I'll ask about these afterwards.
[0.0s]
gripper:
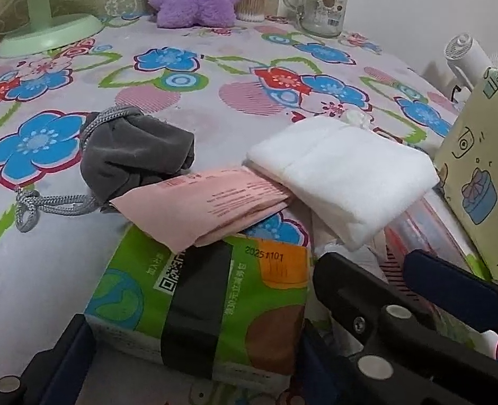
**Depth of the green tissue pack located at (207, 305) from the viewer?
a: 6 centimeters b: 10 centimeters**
b

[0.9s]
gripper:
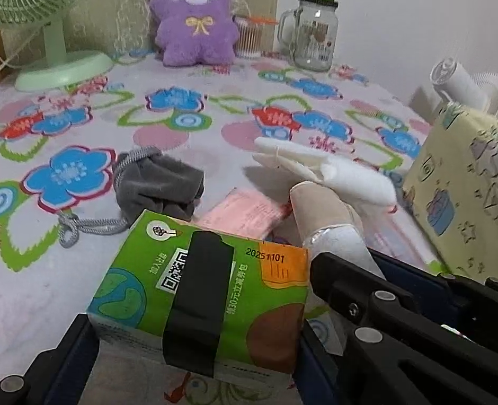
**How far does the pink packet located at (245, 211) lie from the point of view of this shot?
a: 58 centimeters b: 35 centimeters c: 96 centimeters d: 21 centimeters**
d

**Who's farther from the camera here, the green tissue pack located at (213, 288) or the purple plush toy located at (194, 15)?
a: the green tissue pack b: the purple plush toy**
b

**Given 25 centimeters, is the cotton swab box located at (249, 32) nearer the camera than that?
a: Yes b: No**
b

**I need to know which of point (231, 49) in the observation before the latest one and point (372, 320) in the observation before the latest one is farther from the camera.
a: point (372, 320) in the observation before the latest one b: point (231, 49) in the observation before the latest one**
b

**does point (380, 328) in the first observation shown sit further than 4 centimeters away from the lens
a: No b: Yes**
b

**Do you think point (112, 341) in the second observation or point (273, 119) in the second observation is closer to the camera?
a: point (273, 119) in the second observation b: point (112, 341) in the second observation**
b

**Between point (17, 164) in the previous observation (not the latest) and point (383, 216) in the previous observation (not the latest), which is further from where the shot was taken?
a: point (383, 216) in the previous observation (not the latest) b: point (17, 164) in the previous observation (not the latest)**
b

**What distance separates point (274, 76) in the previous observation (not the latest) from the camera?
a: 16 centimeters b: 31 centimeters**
b

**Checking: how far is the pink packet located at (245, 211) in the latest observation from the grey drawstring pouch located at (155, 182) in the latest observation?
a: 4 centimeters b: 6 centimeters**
b

